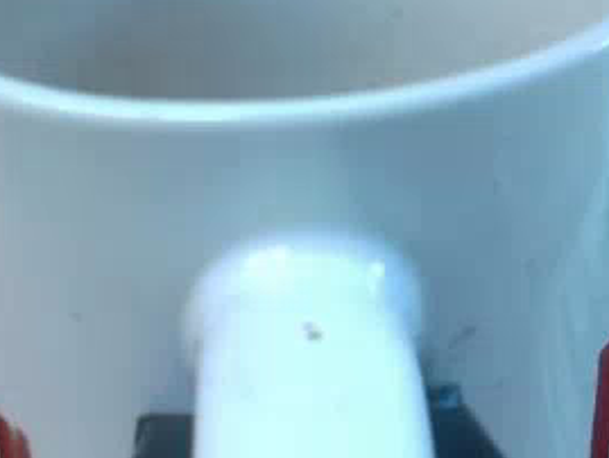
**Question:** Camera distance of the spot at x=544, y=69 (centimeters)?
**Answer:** 11.8

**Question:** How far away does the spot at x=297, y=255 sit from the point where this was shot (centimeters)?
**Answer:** 11.5

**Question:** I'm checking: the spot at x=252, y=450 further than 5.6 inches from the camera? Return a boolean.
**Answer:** False

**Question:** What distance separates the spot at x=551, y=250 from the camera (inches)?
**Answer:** 5.1

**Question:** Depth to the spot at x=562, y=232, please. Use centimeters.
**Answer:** 12.9

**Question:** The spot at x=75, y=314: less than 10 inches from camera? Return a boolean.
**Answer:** True

